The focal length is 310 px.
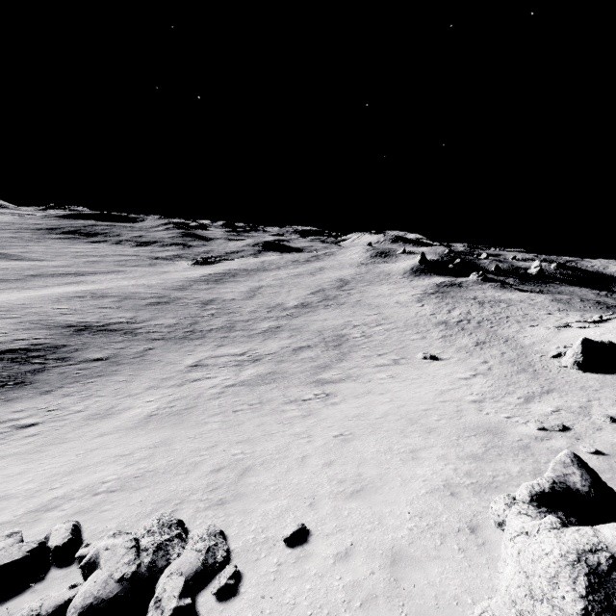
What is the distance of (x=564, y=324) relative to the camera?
100.0 feet

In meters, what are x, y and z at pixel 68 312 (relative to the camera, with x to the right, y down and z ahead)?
(-29.53, 0.53, 38.03)

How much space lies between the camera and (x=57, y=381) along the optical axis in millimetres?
22188

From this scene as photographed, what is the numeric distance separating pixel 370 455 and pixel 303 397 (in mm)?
7761

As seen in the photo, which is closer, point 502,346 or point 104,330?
point 502,346

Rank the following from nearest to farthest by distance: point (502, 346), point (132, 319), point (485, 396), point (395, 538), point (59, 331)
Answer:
1. point (395, 538)
2. point (485, 396)
3. point (502, 346)
4. point (59, 331)
5. point (132, 319)

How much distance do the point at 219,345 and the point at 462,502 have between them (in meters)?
27.4

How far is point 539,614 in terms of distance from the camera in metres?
4.50

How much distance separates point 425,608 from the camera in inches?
226

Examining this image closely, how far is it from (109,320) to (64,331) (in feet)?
17.9

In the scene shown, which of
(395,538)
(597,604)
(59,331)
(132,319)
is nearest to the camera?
(597,604)

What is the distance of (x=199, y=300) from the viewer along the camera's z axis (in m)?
52.2

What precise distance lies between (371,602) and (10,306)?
2003 inches

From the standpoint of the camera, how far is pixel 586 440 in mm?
12141

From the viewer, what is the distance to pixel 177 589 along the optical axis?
6320 millimetres

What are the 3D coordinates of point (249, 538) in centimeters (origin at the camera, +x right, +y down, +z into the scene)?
(-151, 599, 801)

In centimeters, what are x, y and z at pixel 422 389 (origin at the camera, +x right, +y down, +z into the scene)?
(735, 524, 1986)

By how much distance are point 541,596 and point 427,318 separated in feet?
125

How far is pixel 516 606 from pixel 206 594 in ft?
19.1

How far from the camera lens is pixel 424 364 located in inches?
1006

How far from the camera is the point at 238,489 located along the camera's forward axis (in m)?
10.2

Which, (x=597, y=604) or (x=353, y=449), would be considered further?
(x=353, y=449)

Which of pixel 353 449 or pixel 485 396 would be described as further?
pixel 485 396
